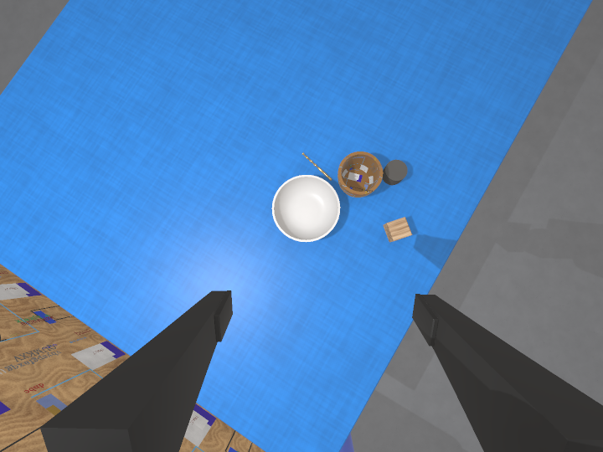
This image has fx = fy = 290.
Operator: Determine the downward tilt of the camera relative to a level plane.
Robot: approximately 82°
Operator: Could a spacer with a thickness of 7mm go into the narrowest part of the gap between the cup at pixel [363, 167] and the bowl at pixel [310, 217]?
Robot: yes
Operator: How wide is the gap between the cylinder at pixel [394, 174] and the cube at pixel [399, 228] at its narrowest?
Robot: approximately 54mm
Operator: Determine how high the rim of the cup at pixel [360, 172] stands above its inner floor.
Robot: approximately 44mm
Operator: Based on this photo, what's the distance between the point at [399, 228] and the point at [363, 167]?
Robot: approximately 109mm
